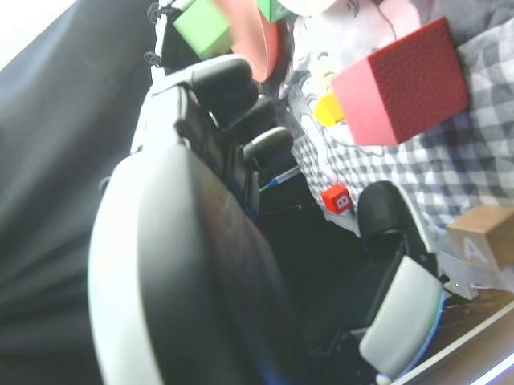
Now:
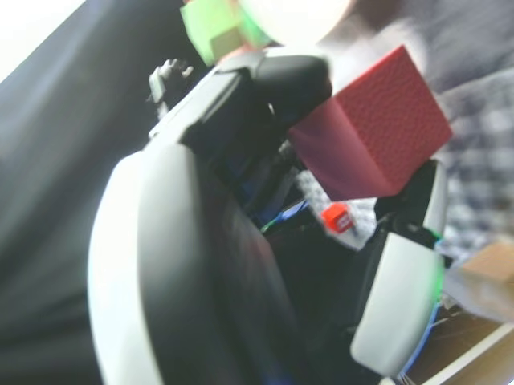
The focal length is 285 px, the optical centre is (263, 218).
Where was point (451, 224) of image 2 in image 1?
[440, 191]
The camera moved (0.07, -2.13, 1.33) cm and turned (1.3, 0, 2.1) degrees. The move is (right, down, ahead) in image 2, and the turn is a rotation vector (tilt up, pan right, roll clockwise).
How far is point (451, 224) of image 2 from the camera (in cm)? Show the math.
Match in image 1: (440, 191)
Lens distortion: too large to triangulate
Depth ~ 16.5 cm
